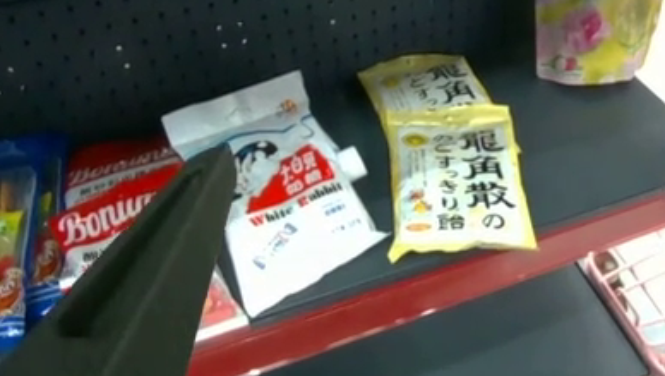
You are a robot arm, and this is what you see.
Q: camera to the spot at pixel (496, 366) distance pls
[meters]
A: roughly 0.816m
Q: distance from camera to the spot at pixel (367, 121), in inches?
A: roughly 25.0in
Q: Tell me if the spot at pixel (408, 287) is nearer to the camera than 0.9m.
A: yes
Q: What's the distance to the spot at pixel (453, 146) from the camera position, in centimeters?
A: roughly 56.2cm
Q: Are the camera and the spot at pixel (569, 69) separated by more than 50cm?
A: yes
